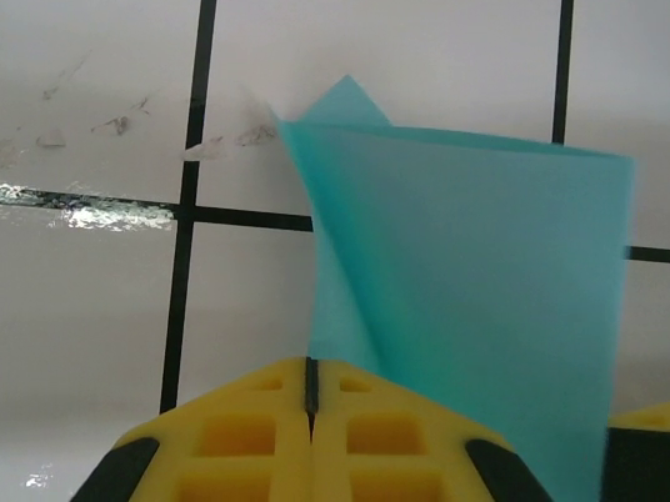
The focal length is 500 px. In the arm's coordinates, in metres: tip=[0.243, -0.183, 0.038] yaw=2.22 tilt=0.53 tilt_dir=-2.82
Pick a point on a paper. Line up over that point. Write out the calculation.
Paper: pixel (470, 277)
Where the gripper would land: (287, 343)
Gap right in the picture ≈ 0.048 m
Gap up in the picture ≈ 0.017 m
Picture right, in the arm's axes = (cos(yaw), sin(yaw)) = (cos(2.22), sin(2.22)) = (-0.605, 0.797)
Picture up, in the arm's axes = (-sin(yaw), cos(yaw)) = (-0.797, -0.605)
Move = gap right × picture right + gap up × picture up = 0.048 × (-0.605, 0.797) + 0.017 × (-0.797, -0.605) = (-0.043, 0.028) m
New position = tip + move = (0.243, -0.183) + (-0.043, 0.028) = (0.200, -0.155) m
Length of the move = √((-0.043)² + 0.028²) = 0.051 m
Lined up already (within 0.02 m)? 0.051 ≥ 0.02, so no
